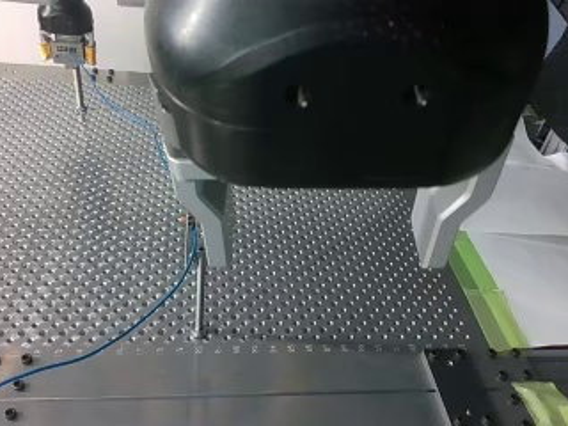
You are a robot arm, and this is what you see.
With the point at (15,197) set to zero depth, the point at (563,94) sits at 32.4 centimetres.
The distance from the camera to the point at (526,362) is 60.8 centimetres.
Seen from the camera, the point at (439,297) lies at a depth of 67.4 centimetres.
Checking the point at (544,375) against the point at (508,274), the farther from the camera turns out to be the point at (508,274).
